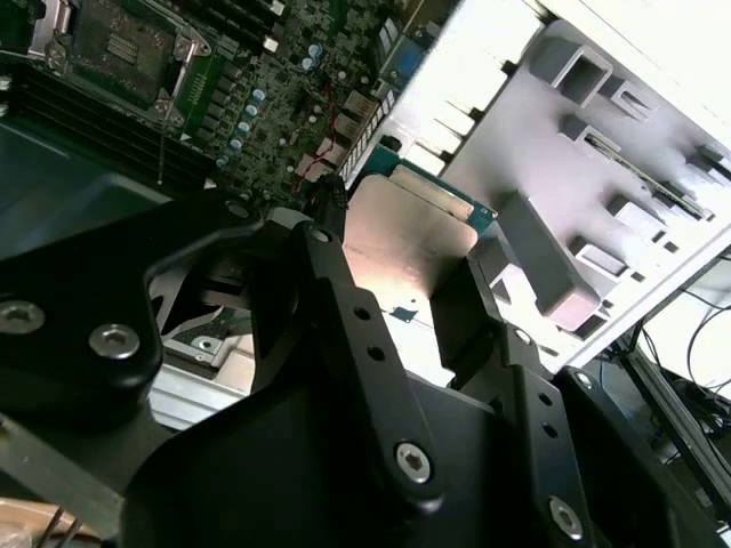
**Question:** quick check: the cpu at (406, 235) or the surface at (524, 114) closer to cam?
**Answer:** The cpu at (406, 235)

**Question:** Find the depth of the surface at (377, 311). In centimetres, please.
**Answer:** 9.3 centimeters

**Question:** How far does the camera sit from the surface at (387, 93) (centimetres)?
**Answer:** 29.1 centimeters

